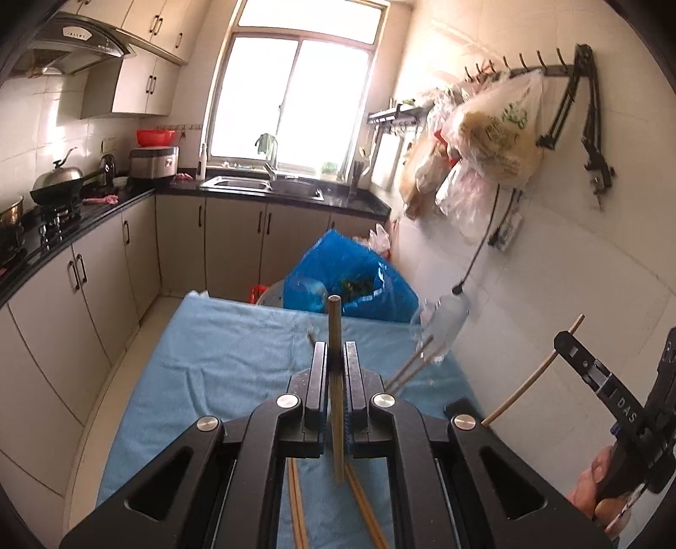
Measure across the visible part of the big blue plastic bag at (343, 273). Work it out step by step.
True size: about 38.7 cm
Opposite edges: (295, 267), (405, 281)
Apparent size = sqrt((405 - 295)^2 + (281 - 267)^2) = 111 px
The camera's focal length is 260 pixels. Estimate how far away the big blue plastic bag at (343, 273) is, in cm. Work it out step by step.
Distance from the camera = focal length * true size / apparent size = 260 * 38.7 / 111 = 90.6 cm
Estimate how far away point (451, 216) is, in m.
0.709
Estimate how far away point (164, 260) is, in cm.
145.4
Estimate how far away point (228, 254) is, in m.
1.501
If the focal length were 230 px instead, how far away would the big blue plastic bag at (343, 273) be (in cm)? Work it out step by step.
Distance from the camera = focal length * true size / apparent size = 230 * 38.7 / 111 = 80.2 cm
